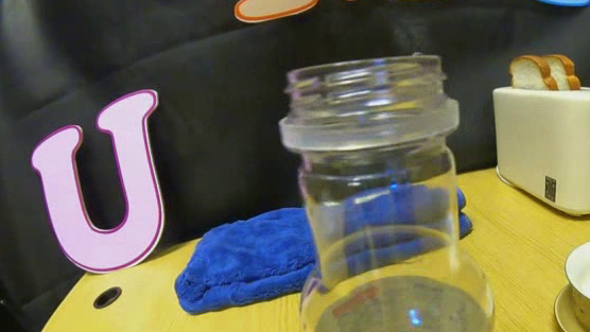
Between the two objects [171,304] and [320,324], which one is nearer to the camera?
[320,324]

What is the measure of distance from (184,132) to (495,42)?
0.488 metres

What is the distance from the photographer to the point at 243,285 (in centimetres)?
31.8

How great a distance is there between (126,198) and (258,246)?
26.3cm

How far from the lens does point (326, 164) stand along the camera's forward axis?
0.246 ft

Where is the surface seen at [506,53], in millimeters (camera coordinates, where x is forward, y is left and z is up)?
(435, -307, 220)

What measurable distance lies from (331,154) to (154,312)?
0.367 m

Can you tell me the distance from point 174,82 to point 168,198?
0.641 feet

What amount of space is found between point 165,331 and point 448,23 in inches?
22.47

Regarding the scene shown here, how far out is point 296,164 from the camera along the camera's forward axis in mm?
509

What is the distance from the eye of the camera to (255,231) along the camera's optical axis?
40.4cm

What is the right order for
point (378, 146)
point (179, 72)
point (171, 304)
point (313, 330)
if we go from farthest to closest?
point (179, 72), point (171, 304), point (313, 330), point (378, 146)

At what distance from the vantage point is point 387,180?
2.83 inches

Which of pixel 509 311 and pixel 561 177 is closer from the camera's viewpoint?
pixel 509 311

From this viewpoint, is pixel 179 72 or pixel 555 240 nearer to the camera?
pixel 555 240

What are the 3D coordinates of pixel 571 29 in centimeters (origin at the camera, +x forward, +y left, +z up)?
(39.8, -42.5, 30.2)

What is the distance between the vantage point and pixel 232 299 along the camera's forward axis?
31.0 cm

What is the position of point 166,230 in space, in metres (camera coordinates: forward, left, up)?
(0.524, 0.217, -0.105)

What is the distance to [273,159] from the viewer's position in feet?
1.653

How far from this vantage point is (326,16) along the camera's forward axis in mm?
440

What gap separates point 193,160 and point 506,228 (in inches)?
17.02

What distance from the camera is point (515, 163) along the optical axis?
0.359 metres

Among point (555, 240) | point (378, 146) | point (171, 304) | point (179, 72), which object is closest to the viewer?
point (378, 146)
